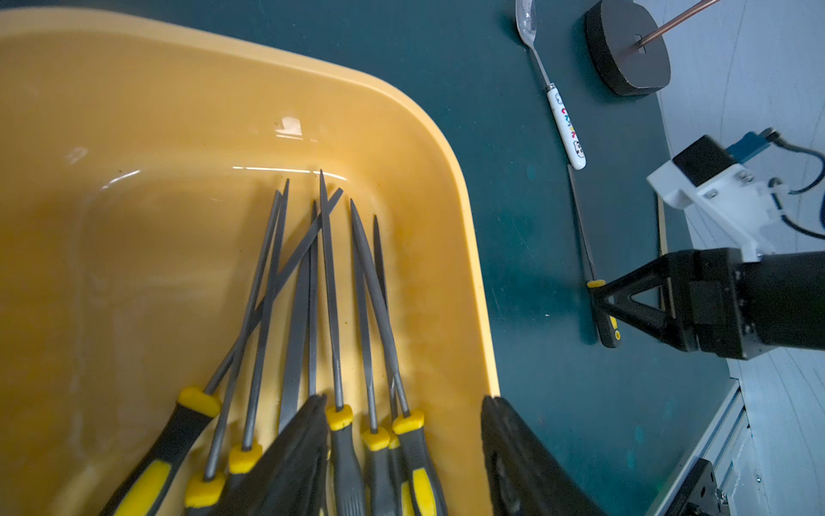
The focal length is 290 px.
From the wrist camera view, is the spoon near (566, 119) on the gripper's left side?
Nope
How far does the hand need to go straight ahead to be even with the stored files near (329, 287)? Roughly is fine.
Depth-wise, along the approach, the stored files near (329, 287) lies in front of the fingers by 7 centimetres.
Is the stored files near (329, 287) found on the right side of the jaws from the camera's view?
Nope
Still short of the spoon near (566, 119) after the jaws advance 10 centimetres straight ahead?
Yep
